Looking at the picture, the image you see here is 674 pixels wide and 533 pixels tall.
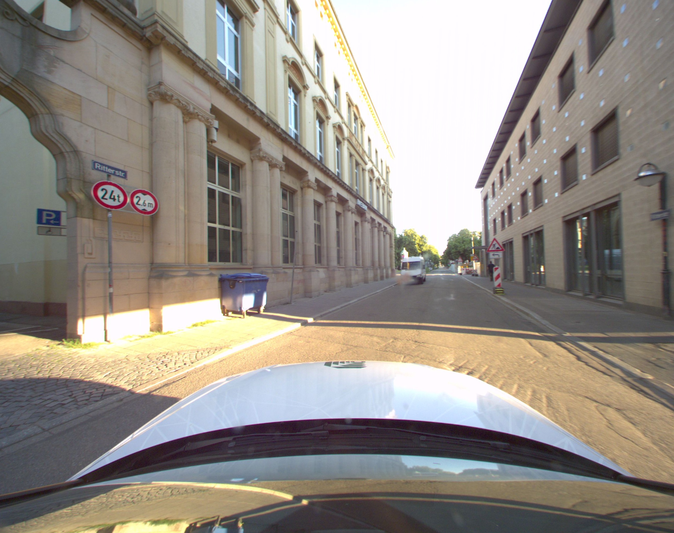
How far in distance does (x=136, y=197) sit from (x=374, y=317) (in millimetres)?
6875

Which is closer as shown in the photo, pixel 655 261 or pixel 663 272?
pixel 663 272

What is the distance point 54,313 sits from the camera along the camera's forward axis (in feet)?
25.8

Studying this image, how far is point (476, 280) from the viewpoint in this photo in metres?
24.2

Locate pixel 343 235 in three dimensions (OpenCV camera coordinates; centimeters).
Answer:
(15, -213, 1875)

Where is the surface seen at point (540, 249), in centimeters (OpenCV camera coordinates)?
(1139, -85, 1443)

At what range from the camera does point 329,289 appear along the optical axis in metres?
15.7

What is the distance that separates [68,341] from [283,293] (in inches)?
247

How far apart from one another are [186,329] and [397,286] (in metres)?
16.8

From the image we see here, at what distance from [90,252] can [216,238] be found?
3398 millimetres

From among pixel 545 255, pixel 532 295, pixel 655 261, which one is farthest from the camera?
pixel 545 255

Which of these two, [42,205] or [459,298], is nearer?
[42,205]

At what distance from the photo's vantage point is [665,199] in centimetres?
600

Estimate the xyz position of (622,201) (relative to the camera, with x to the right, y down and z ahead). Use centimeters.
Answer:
(827, -186, 742)

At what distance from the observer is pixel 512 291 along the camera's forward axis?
13.5 m

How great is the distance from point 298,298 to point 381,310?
4736mm

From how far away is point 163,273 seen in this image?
612cm

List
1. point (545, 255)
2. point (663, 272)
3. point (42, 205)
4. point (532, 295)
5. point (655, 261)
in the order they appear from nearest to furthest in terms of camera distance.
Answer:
point (663, 272) → point (655, 261) → point (42, 205) → point (532, 295) → point (545, 255)

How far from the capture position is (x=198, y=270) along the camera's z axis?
693 cm

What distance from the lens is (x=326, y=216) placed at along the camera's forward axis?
52.7ft

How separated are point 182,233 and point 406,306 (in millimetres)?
7794

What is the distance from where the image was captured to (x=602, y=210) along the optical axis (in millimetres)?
8805

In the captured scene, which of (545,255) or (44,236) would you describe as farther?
(545,255)
